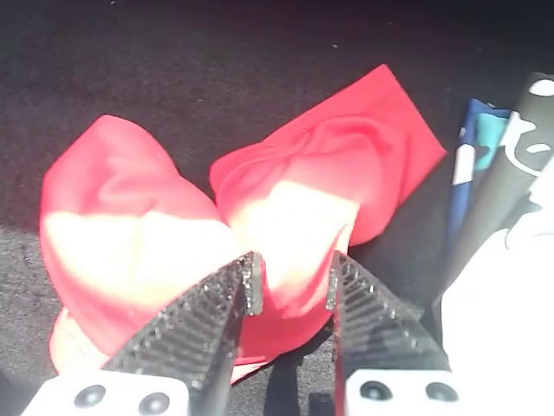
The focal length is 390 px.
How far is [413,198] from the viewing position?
24.1cm

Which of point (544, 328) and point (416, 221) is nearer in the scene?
point (544, 328)

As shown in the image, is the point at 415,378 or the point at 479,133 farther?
the point at 479,133

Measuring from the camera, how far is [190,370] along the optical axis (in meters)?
0.085

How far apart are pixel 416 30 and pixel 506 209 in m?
0.127

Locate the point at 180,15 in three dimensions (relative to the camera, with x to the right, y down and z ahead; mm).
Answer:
(-59, -120, 252)

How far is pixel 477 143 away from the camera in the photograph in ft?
0.734

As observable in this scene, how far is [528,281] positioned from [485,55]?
0.145 metres

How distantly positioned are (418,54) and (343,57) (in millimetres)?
45

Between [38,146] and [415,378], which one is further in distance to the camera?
[38,146]

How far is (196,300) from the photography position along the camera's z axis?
111 mm

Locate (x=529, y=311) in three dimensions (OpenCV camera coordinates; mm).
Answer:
(106, 45, 163)

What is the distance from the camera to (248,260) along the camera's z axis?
0.453 feet

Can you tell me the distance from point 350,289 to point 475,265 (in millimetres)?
82

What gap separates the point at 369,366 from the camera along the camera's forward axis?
8.5 centimetres

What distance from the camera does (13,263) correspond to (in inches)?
10.21

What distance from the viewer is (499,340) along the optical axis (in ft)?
0.538

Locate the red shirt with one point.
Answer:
(286, 217)
